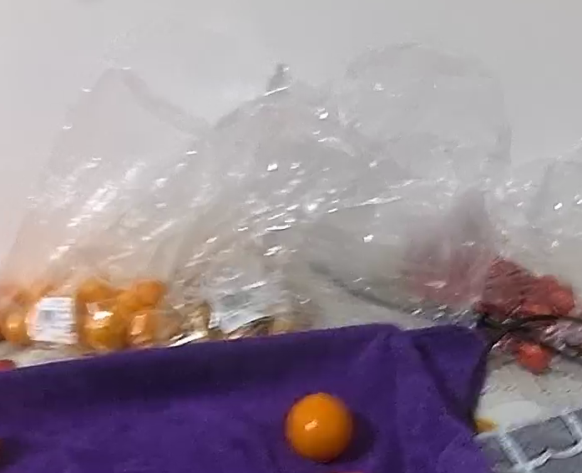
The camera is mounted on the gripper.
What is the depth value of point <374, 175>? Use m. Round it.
0.30 m

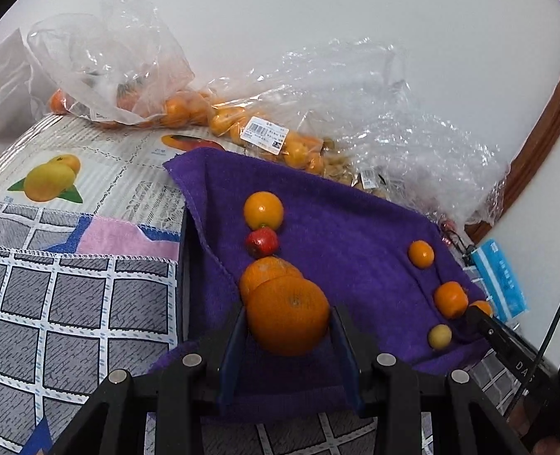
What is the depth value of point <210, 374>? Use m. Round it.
0.07 m

